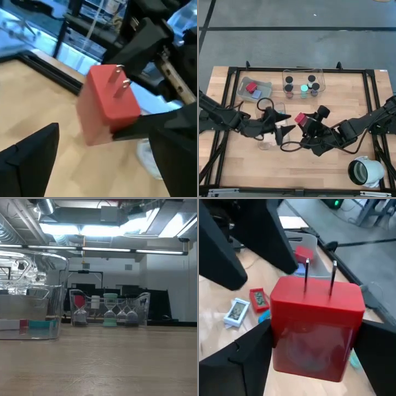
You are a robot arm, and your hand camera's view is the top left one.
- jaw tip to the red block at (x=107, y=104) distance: 0.02 m
